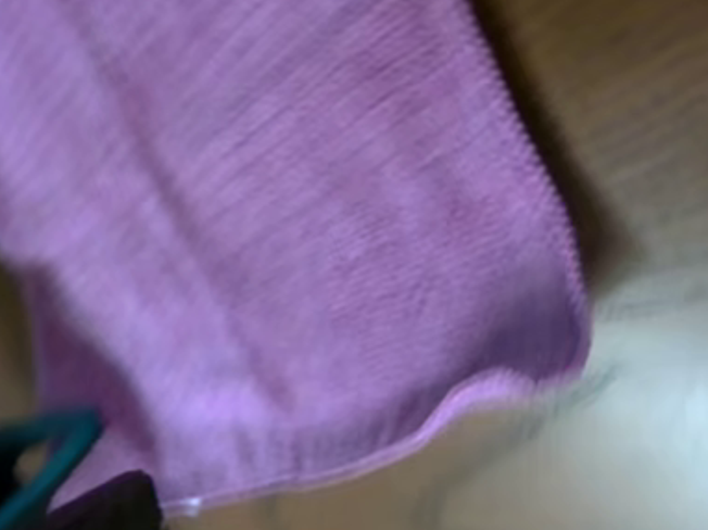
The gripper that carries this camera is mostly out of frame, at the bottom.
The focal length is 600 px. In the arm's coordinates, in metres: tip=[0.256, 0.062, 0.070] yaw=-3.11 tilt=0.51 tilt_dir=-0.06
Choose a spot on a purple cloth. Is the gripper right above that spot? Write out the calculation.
Purple cloth: pixel (230, 147)
Spot straight below the gripper: (583, 337)
Offset right in the picture ≈ -0.129 m
Offset up in the picture ≈ 0.038 m
Picture right, in the arm's axes = (cos(yaw), sin(yaw)) = (cos(-3.11), sin(-3.11)) = (-1.000, -0.032)
Picture up, in the arm's axes = (-sin(yaw), cos(yaw)) = (0.032, -1.000)
Move = offset right × picture right + offset up × picture up = -0.129 × (-1.000, -0.032) + 0.038 × (0.032, -1.000) = (0.130, -0.034) m
Target = tip + move = (0.256, 0.062) + (0.130, -0.034) = (0.386, 0.028) m
Length of the move = √(0.130² + (-0.034)²) = 0.134 m
Lined up (within 0.02 m)? 0.134 ≥ 0.02, so no
